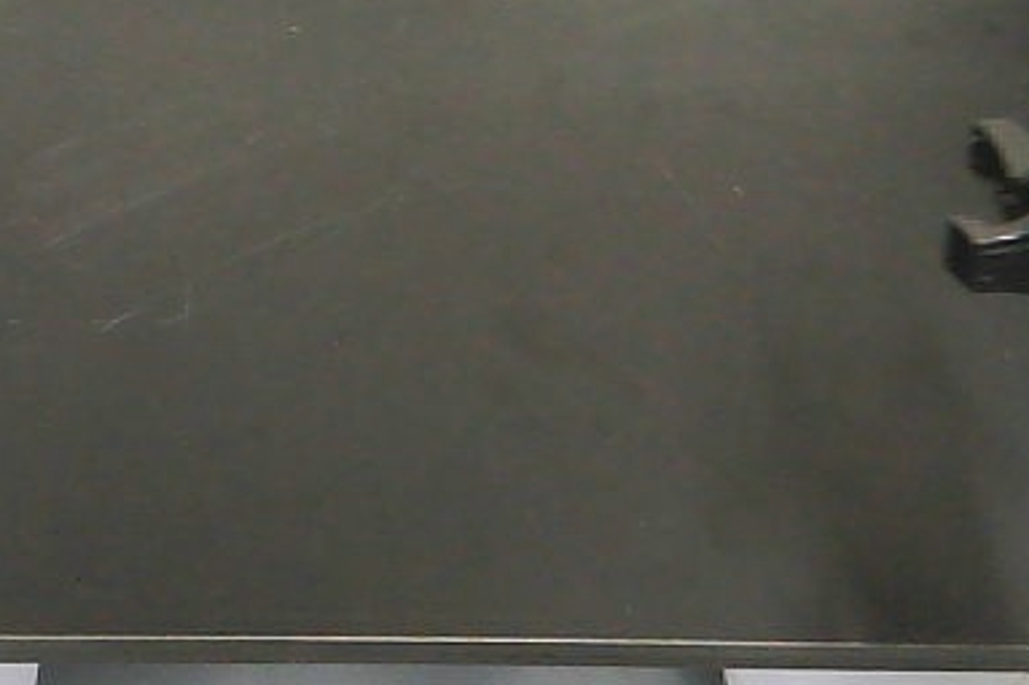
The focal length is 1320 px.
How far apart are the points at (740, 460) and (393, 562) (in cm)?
17.0
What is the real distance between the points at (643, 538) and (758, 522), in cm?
5.6
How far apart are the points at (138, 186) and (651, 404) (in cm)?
30.5
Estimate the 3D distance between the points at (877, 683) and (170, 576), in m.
0.54
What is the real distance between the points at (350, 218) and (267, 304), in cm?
7.2
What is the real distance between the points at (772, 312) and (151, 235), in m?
0.33
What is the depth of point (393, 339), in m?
0.66
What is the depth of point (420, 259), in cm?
70.2
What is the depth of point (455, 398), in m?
0.64
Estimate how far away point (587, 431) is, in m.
0.63
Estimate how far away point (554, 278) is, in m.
0.69
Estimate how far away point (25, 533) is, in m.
0.59
